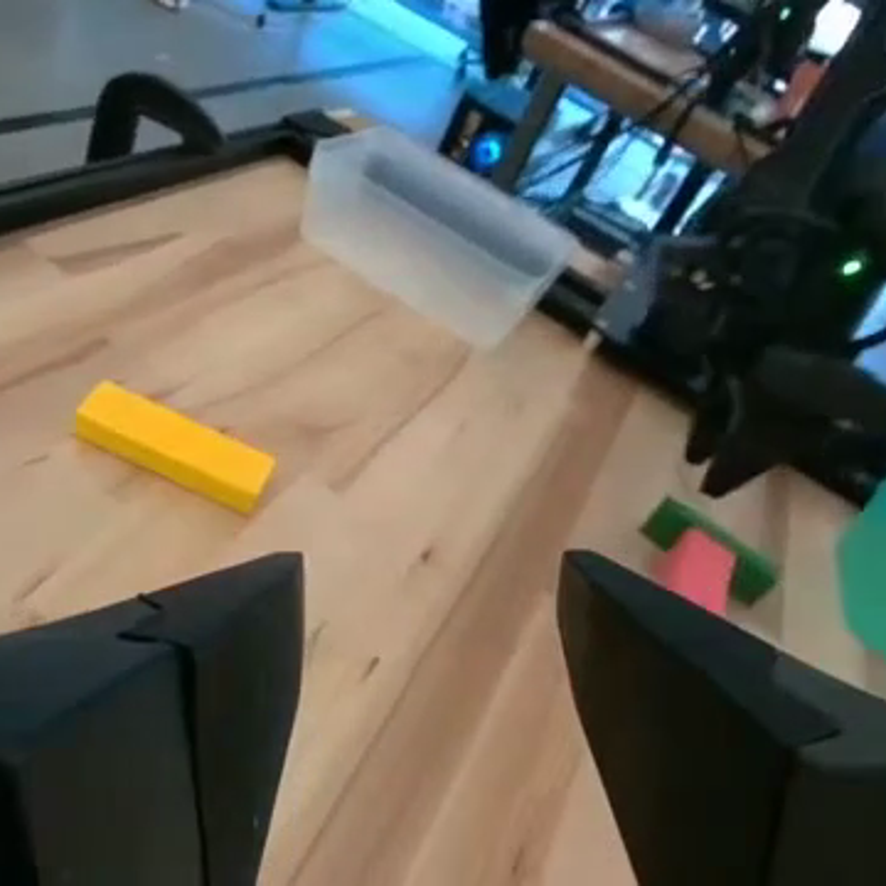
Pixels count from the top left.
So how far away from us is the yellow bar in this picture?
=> 363mm
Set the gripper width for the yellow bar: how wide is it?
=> 31mm
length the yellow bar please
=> 92mm
